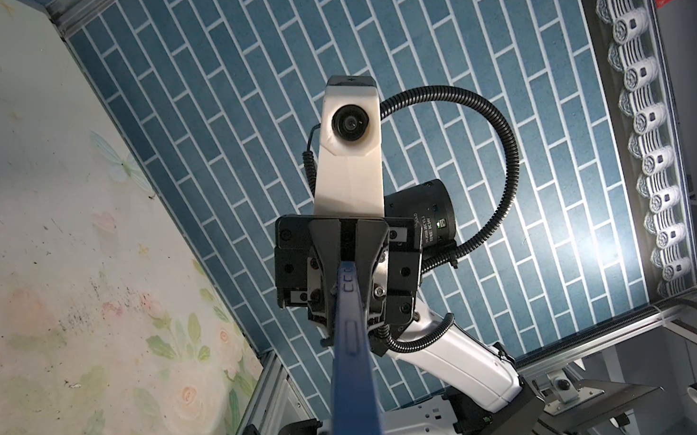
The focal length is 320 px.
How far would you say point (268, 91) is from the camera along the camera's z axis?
25.44 inches

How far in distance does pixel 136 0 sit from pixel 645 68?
36.46 inches

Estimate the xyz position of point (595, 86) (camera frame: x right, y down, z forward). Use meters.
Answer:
(0.452, -0.219, 0.625)

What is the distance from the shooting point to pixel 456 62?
627 millimetres

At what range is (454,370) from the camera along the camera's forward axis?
323mm

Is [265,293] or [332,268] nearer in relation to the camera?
[332,268]

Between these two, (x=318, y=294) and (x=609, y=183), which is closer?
(x=318, y=294)

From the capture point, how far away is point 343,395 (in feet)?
0.201

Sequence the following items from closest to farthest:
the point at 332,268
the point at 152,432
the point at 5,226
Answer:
the point at 332,268 → the point at 5,226 → the point at 152,432

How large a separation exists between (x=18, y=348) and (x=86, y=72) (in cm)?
55.4

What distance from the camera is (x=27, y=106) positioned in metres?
0.437

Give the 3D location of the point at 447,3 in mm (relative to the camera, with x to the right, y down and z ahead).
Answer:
(174, -346, 614)

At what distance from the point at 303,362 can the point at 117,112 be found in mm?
636

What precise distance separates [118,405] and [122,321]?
0.101 metres

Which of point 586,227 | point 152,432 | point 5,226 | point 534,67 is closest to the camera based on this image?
point 5,226

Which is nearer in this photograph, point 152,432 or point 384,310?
point 384,310

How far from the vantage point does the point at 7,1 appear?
1.647 feet

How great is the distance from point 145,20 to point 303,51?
0.966 feet

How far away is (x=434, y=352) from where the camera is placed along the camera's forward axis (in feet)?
1.020

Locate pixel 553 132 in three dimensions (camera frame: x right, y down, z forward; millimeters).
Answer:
(391, -147, 640)

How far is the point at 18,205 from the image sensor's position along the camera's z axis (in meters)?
0.357

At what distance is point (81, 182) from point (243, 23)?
379 mm

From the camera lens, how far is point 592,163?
0.648 m
